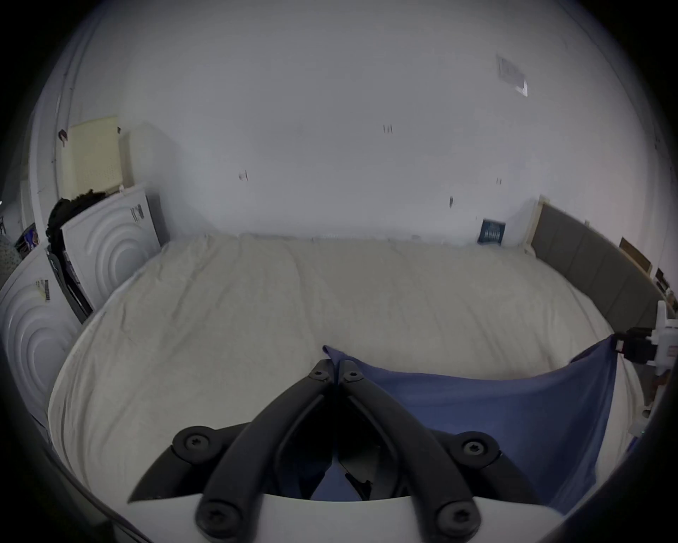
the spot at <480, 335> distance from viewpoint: 38.6 cm
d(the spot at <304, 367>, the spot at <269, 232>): 77.1 cm
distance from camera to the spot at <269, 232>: 94.8 cm
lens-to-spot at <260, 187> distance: 83.2 cm
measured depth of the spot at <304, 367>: 33.2 cm
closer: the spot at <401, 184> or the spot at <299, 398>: The spot at <299, 398>
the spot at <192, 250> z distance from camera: 70.8 cm
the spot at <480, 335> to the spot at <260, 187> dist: 98.7 cm
